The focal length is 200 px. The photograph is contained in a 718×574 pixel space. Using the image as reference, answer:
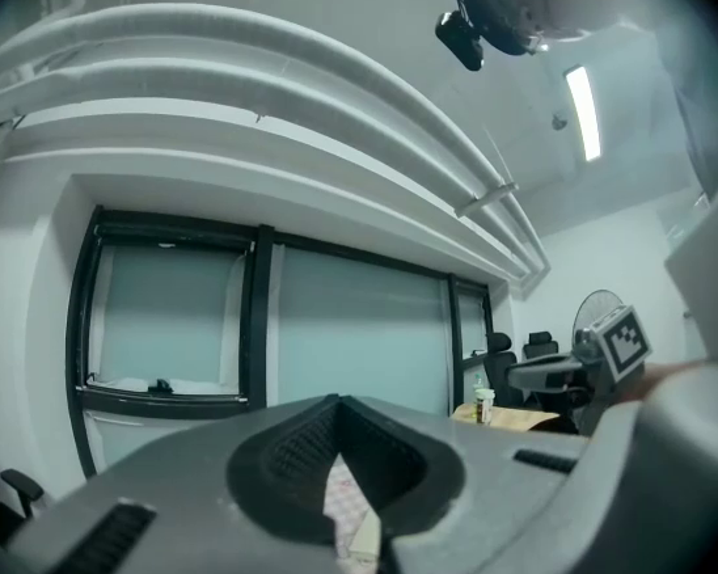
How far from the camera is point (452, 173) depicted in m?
0.958

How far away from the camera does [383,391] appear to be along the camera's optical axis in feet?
4.053

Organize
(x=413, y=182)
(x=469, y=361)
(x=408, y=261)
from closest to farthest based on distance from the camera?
(x=413, y=182)
(x=408, y=261)
(x=469, y=361)

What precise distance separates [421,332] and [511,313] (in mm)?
1511

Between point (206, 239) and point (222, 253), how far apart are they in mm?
108

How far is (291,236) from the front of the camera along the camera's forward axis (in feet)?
3.448

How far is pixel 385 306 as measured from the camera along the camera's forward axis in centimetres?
139.7

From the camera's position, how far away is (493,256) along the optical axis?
1.983 meters

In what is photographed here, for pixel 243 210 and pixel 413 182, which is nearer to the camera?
pixel 243 210

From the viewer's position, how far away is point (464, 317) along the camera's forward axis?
2034 mm

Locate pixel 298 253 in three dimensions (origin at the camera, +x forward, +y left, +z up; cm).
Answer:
(110.7, 35.2, 19.7)

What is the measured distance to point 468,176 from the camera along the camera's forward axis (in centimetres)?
98.3

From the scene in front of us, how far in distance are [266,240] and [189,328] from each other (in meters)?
0.569

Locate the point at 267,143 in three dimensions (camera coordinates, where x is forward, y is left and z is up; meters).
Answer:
(0.683, 0.370, 0.612)

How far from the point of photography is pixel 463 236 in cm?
158.3

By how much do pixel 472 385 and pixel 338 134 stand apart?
243.1 centimetres

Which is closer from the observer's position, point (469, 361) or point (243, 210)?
point (243, 210)

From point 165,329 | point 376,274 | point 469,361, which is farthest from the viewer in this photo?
point 469,361

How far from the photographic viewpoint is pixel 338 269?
4.068 feet

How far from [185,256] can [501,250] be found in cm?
264.1

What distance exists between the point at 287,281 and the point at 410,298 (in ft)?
3.192

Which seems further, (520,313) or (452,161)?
(520,313)

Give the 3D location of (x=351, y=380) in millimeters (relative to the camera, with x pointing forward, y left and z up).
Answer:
(1122, 38, -568)
